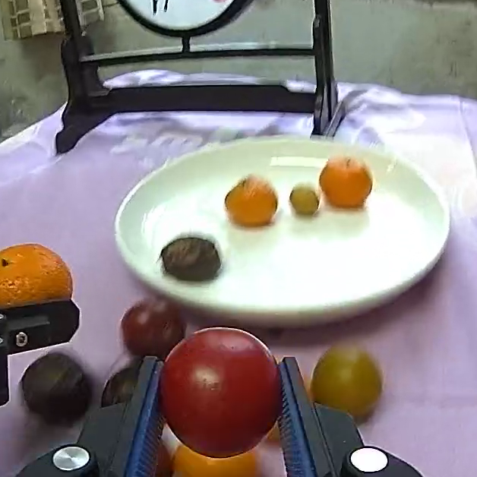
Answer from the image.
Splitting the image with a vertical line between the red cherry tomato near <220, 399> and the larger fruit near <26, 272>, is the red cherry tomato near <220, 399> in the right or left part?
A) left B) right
B)
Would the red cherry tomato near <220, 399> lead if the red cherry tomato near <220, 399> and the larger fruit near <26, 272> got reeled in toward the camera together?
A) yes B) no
A)
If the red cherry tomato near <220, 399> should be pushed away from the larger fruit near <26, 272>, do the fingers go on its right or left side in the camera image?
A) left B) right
A)
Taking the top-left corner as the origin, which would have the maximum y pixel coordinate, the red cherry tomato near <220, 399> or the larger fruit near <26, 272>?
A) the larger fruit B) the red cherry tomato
B)
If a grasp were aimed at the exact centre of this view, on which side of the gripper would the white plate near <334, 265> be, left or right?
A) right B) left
A)
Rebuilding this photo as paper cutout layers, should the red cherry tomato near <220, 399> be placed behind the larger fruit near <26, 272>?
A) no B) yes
A)
